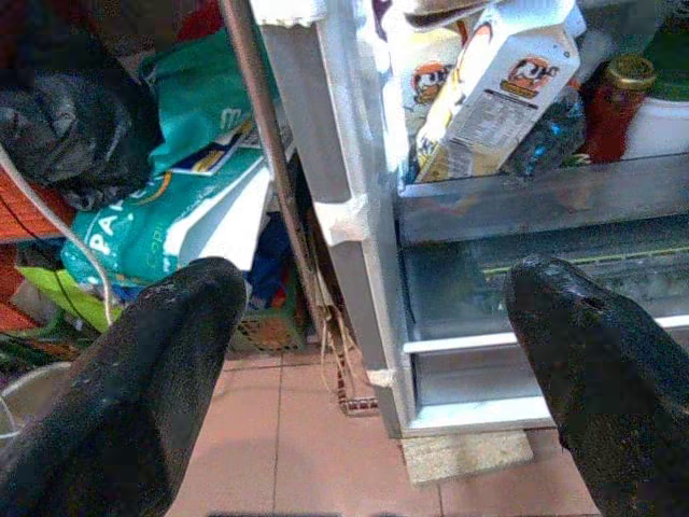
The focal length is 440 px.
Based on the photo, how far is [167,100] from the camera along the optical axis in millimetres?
493

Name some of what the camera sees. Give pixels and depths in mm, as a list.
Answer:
- carton (494,86): 348 mm
- red-lidded jar (616,101): 371 mm

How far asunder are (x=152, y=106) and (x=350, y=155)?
1.265 ft

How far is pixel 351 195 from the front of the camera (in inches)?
10.03

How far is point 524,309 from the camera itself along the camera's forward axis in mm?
91

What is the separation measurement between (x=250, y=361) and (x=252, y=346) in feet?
0.30

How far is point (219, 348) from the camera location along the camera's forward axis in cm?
8.8

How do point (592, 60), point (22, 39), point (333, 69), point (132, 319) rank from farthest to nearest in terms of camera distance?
point (22, 39) > point (592, 60) > point (333, 69) > point (132, 319)

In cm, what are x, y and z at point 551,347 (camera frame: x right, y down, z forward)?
(3.8, 1.7, 8.0)

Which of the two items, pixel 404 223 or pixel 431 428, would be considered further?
pixel 431 428

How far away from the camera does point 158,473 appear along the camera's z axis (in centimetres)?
6.4

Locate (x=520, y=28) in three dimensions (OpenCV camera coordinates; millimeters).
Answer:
(127, -167, 316)

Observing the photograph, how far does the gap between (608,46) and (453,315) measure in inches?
11.36

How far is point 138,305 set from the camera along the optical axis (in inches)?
2.79

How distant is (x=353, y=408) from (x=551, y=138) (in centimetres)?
57.4

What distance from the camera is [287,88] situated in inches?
7.83

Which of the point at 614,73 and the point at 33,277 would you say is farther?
the point at 33,277

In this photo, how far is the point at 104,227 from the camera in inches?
19.24
